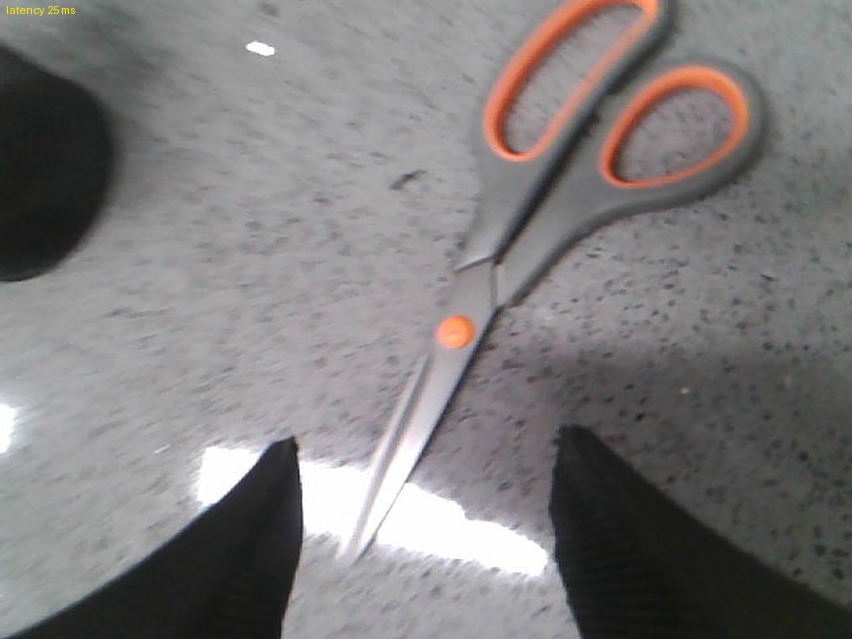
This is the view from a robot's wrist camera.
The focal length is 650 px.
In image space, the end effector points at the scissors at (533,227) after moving up.
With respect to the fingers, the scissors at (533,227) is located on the right.
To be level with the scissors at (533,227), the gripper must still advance 9.3 cm.
